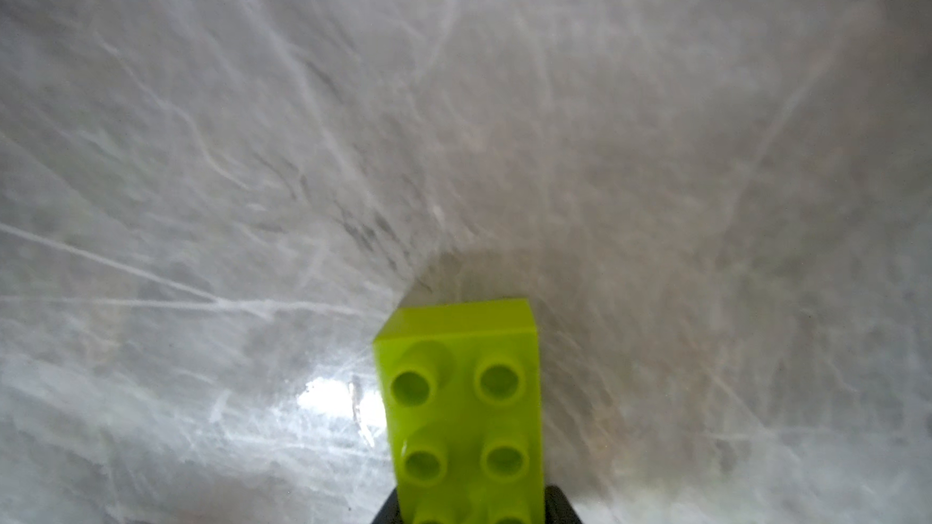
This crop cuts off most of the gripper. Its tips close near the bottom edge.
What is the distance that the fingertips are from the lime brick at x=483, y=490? 22 mm
